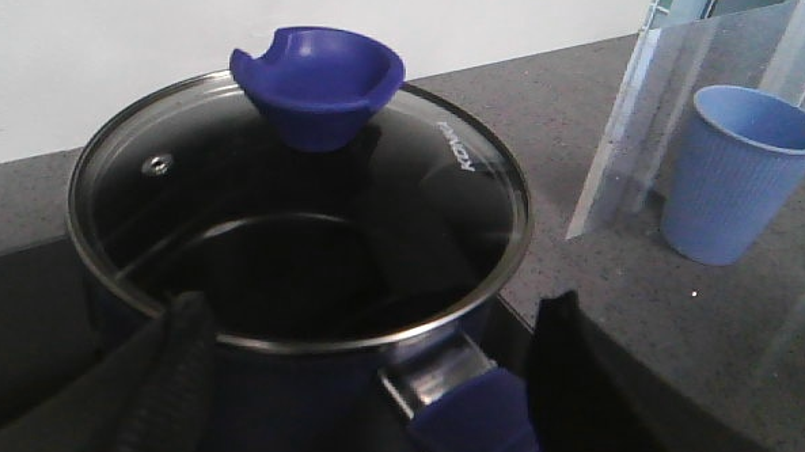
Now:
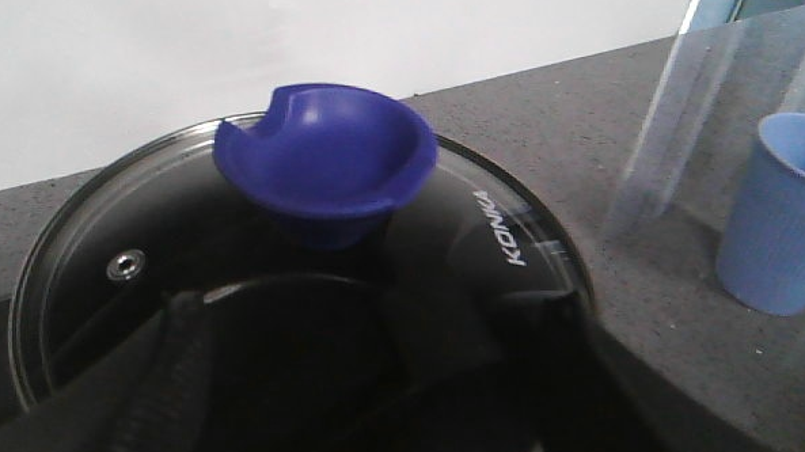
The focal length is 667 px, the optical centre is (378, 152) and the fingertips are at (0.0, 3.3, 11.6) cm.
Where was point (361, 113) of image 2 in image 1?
[346, 48]
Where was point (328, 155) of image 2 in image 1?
[319, 80]
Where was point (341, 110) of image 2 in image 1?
[330, 46]
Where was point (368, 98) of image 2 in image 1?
[351, 38]
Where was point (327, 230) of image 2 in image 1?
[319, 125]
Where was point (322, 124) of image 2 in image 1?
[314, 55]
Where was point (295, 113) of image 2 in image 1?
[292, 47]
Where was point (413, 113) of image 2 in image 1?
[387, 49]
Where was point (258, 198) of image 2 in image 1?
[265, 97]
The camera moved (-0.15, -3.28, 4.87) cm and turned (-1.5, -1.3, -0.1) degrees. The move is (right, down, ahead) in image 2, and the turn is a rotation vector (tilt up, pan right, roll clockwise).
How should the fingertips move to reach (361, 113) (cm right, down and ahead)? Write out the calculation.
In image 1: (346, 48)
Lens distortion: small
Without the rotation = (346, 48) rotated by (1.5, 1.3, 0.1) degrees = (361, 30)
Parallax in y = 30 - 113 = -83 px
Pixels from centre = 30 - 152 = -122 px
Depth = (focal length * move down - pixels from centre * move ahead) / parallax = (667 * (-3.28) - (-122) * 4.87) / (-83) = (-2187.76 - (-594.14)) / (-83) = -1593.62 / (-83) = 19.2 cm
Right of the camera = (x - centre x) * depth / focal length = (361 - 378) * 19.2 / 667 = -0.5 cm
Down from the camera = (y - centre y) * depth / focal length = (113 - 152) * 19.2 / 667 = -1.1 cm
From the fingertips = (right, down, depth) - fingertips = (-0.5, -1.1, 19.2) - (0.0, 3.3, 11.6) = (-0.5, -4.4, 7.6) cm
Between the fingers? no
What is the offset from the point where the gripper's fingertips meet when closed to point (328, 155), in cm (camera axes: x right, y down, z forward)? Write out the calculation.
In image 1: (319, 80)
Lens distortion: small
Without the rotation = (319, 80) rotated by (1.5, 1.3, 0.1) degrees = (334, 62)
Parallax in y = 62 - 155 = -93 px
Pixels from centre = 62 - 152 = -90 px
Depth = (focal length * move down - pixels from centre * move ahead) / parallax = (667 * (-3.28) - (-90) * 4.87) / (-93) = (-2187.76 - (-438.3)) / (-93) = -1749.46 / (-93) = 18.8 cm
Right of the camera = (x - centre x) * depth / focal length = (328 - 378) * 18.8 / 667 = -1.4 cm
Down from the camera = (y - centre y) * depth / focal length = (155 - 152) * 18.8 / 667 = 0.1 cm
From the fingertips = (right, down, depth) - fingertips = (-1.4, 0.1, 18.8) - (0.0, 3.3, 11.6) = (-1.4, -3.2, 7.2) cm
Between the fingers? no
